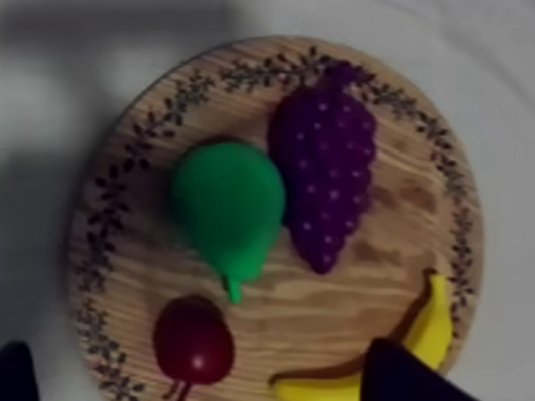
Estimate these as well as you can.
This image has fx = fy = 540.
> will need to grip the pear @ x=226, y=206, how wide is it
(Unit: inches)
The physical width of the pear @ x=226, y=206 comes out to 2.4 in.
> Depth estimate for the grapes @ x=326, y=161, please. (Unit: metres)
The z-distance from the camera to the grapes @ x=326, y=161 is 0.299 m.
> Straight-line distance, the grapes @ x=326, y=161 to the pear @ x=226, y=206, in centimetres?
Taking depth into account, the grapes @ x=326, y=161 and the pear @ x=226, y=206 are 6.3 cm apart.
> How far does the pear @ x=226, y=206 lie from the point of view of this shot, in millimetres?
The pear @ x=226, y=206 lies at roughly 288 mm from the camera.
